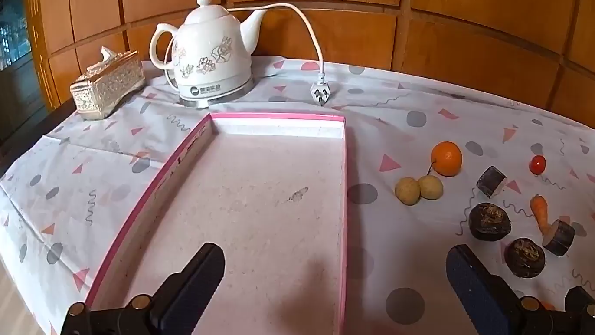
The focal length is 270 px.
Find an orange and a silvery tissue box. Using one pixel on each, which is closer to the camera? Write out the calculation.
Orange: at (446, 156), depth ~ 29.4 cm
Silvery tissue box: at (121, 70), depth ~ 42.4 cm
Compare the depths: 29.4 < 42.4
Answer: orange
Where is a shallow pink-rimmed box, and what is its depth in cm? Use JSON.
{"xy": [253, 184], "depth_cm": 26.9}
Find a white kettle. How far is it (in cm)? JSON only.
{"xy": [212, 48], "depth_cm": 37.1}
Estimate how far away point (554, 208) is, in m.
0.271
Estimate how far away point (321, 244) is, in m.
0.216
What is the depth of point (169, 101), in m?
0.438
